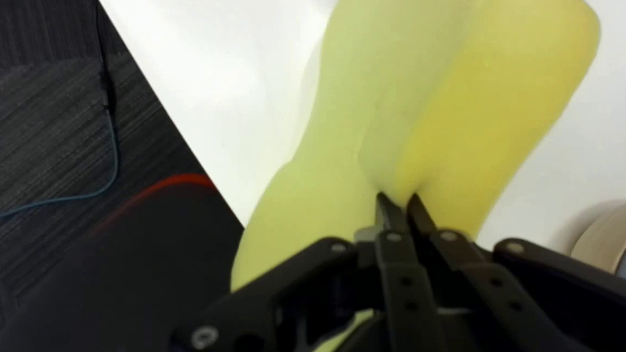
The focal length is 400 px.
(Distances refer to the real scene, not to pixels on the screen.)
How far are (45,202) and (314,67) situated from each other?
0.949 m

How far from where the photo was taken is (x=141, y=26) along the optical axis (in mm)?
276

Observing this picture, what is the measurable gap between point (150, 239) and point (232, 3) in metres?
0.398

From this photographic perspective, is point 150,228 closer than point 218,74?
No

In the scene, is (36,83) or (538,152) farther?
(36,83)

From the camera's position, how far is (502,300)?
0.089 m

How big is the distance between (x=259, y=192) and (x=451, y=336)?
21.8 centimetres

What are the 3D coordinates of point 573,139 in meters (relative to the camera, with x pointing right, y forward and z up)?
(0.209, 0.313, 0.029)

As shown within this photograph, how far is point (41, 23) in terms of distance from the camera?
94.6cm

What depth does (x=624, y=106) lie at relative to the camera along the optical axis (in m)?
0.315

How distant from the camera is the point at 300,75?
0.947 ft

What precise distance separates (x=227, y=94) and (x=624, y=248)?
0.979 ft

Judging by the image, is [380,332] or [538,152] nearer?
[380,332]

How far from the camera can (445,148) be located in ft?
0.511

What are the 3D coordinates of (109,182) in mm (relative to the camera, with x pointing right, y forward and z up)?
(-490, 988, -16)

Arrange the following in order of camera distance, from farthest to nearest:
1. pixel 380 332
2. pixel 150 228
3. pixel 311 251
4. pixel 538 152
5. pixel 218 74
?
pixel 150 228, pixel 538 152, pixel 218 74, pixel 311 251, pixel 380 332

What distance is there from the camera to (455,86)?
0.494ft

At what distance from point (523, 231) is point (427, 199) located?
0.655 ft

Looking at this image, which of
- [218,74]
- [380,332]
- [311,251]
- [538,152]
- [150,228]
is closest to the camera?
[380,332]

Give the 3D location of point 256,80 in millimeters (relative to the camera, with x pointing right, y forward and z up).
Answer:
(-40, 286, 68)

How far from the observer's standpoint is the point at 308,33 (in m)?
0.287

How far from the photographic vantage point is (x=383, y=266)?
105mm

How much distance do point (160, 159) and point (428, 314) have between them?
3.265 ft
